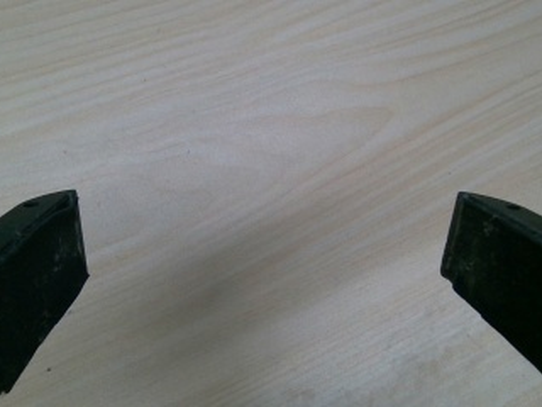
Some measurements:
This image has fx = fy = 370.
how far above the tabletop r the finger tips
Roughly 46 millimeters.

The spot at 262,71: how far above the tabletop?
Roughly 0 millimeters.

